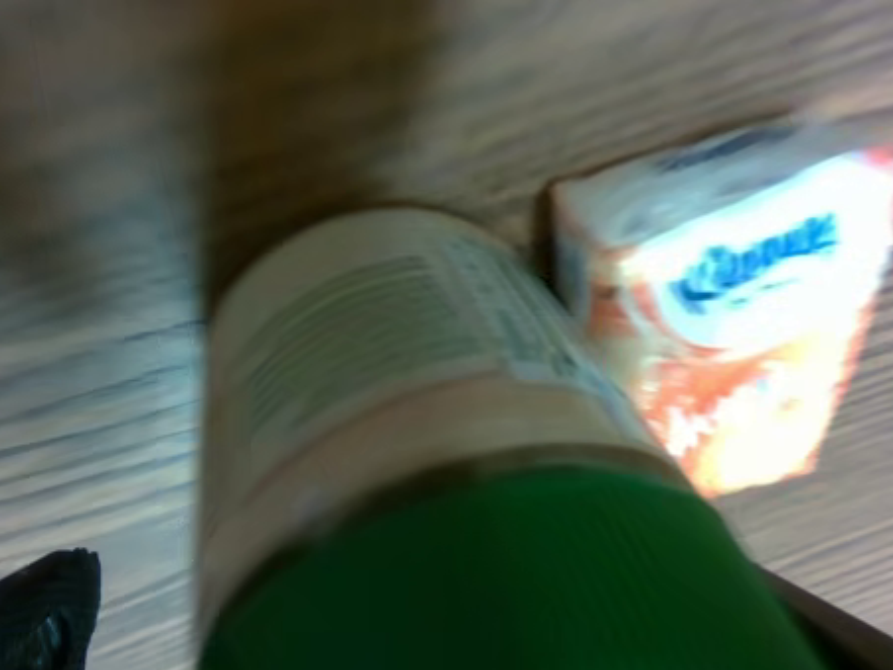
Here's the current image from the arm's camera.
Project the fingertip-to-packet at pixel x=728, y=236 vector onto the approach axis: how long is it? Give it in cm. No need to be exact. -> 3 cm
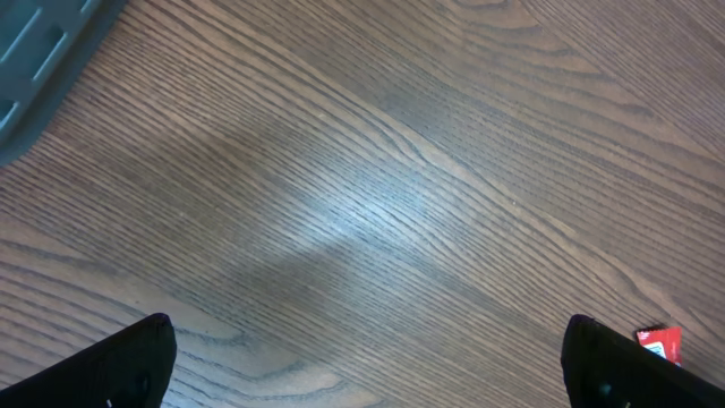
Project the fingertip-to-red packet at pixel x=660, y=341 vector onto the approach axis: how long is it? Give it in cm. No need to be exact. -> 14 cm
